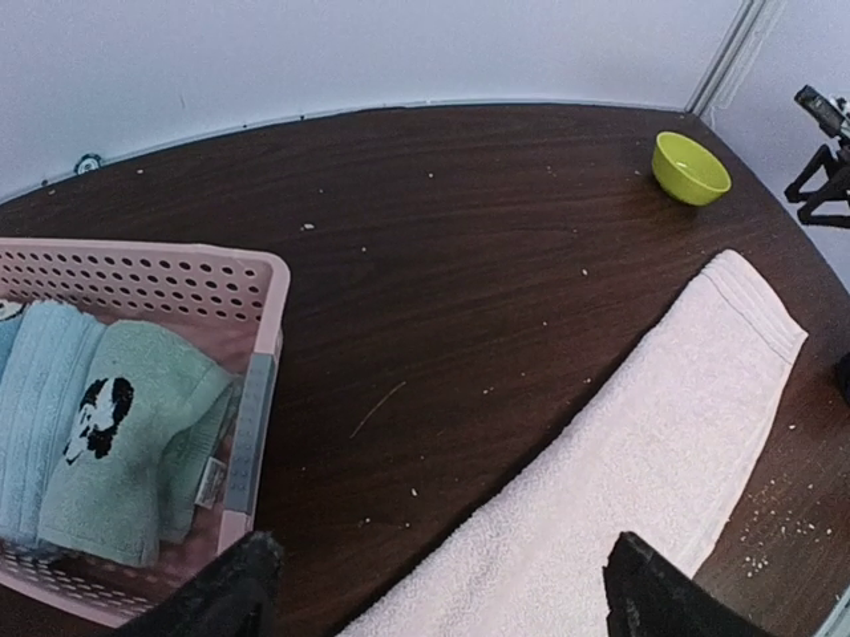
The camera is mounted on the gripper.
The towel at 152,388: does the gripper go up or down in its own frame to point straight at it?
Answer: Shift down.
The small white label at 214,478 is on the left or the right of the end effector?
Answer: Left, judging by the image.
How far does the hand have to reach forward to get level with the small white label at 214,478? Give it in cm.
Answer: Still 11.2 centimetres.
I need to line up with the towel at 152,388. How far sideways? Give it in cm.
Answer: For the towel at 152,388: 15.3 centimetres left.
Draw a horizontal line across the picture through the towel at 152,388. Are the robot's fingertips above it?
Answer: No.
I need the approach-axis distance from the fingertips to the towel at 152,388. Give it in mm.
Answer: The towel at 152,388: 109 millimetres.
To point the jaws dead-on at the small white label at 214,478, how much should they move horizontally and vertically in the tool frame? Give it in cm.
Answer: Move 13.3 centimetres left and 8.8 centimetres down.
